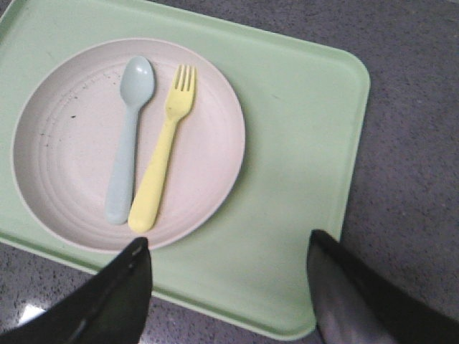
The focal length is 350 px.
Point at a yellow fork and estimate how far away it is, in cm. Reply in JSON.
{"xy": [181, 97], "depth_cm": 33.6}
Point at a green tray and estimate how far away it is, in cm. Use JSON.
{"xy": [237, 271], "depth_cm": 29.0}
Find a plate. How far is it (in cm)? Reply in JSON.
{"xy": [69, 125], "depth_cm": 32.9}
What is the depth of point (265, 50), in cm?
36.2
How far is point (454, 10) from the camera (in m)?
0.385
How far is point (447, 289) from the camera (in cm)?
28.8
